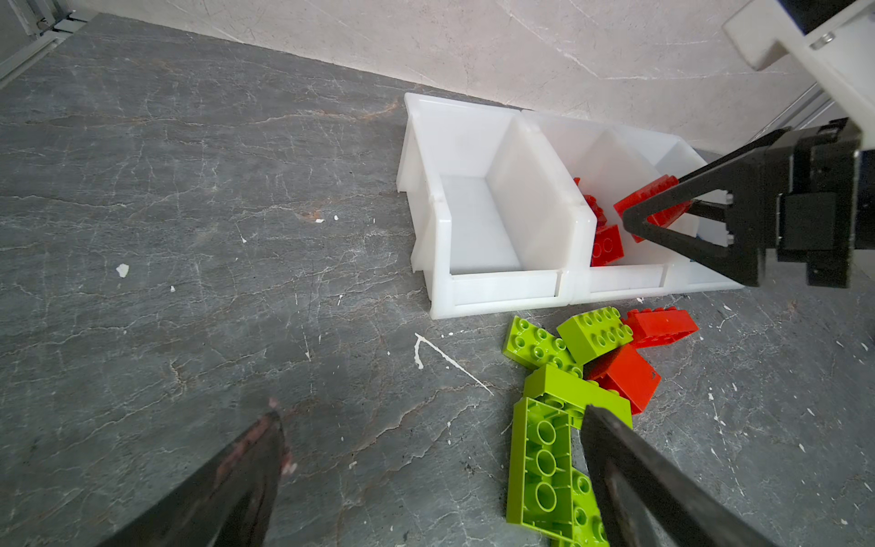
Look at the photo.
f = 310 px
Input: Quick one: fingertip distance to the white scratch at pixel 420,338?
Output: Around 5.4 in.
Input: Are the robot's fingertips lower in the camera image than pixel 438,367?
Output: Yes.
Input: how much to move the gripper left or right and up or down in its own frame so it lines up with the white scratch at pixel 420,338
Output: Left: 0.4 in, down: 2.6 in.
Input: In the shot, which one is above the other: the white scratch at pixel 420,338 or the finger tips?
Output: The white scratch at pixel 420,338.
